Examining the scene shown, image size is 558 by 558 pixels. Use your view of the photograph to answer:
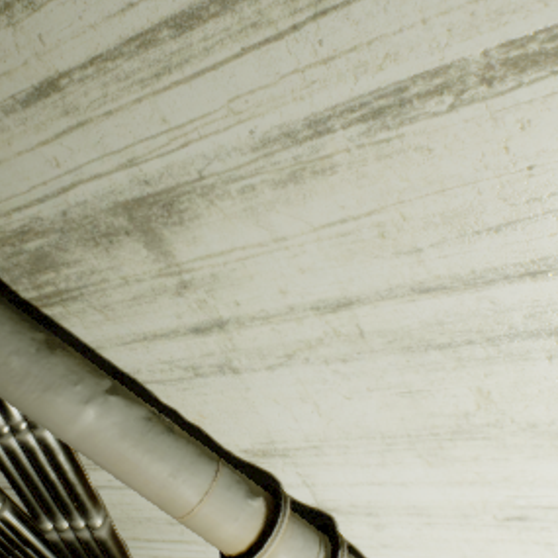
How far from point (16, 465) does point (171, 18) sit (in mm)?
1795

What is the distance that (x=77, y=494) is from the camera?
2.30 m

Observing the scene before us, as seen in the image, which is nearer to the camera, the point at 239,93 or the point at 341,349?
the point at 239,93

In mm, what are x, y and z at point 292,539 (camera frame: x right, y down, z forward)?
(37, 860, 2030)

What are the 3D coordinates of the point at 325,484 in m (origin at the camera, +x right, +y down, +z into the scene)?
(0.15, 0.69, 2.10)

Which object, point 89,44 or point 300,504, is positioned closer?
point 89,44

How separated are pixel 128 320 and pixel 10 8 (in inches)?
34.6

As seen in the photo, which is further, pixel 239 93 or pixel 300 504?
pixel 300 504

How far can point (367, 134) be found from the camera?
1319 mm

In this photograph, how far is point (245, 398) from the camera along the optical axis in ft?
6.31

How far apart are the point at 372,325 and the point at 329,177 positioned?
16.8 inches

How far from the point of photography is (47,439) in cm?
211

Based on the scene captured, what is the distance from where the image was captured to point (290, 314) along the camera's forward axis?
166 centimetres

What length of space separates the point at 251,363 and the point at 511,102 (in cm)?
95

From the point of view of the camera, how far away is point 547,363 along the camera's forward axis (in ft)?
5.16

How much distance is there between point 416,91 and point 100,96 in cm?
67

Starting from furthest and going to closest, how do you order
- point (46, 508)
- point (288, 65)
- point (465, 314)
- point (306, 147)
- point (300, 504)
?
point (46, 508) → point (300, 504) → point (465, 314) → point (306, 147) → point (288, 65)

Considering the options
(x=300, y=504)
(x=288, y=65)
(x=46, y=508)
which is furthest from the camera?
(x=46, y=508)

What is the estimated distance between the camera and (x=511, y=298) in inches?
58.4

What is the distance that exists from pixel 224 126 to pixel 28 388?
37.7 inches

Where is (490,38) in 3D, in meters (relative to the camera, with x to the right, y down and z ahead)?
(0.35, -0.40, 1.17)

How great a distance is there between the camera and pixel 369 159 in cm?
135

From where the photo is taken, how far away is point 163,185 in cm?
150
